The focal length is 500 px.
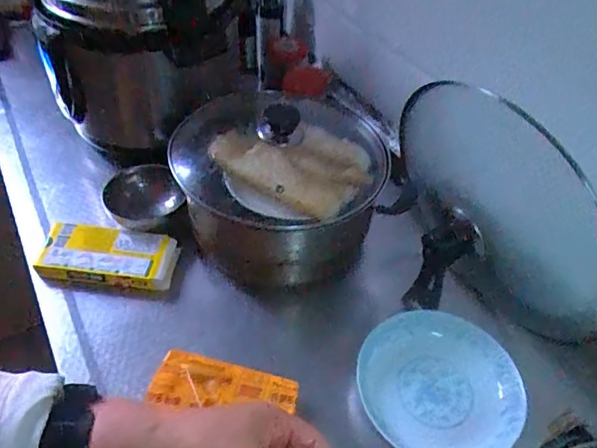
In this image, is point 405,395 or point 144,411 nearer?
point 144,411

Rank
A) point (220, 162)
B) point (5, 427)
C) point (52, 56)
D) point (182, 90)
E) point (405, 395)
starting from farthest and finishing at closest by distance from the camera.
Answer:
point (182, 90) > point (52, 56) > point (220, 162) > point (405, 395) > point (5, 427)

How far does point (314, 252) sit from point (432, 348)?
6.80 inches

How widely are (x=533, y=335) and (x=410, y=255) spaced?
0.819 ft

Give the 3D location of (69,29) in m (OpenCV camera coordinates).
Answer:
(-0.301, -0.255, 0.650)

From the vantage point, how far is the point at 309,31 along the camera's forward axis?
0.800m

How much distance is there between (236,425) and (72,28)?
1.851ft

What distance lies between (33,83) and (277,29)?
419mm

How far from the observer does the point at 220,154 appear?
598 mm

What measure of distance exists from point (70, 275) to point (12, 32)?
732 mm

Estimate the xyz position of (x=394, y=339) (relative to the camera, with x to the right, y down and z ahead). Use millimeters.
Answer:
(110, 132, 568)

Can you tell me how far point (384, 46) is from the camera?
926 mm

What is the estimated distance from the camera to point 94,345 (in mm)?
577

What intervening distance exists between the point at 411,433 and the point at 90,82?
0.635 metres

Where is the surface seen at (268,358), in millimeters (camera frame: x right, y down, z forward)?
(-37, 168, 619)

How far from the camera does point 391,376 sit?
0.549 meters

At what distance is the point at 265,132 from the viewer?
1.882ft

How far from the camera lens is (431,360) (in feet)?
1.833

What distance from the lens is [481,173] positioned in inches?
20.74

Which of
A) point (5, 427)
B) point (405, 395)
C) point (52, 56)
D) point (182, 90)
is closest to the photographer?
point (5, 427)

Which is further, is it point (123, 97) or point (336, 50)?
point (336, 50)

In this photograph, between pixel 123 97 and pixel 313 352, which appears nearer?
pixel 313 352

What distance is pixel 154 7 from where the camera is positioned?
0.593 metres
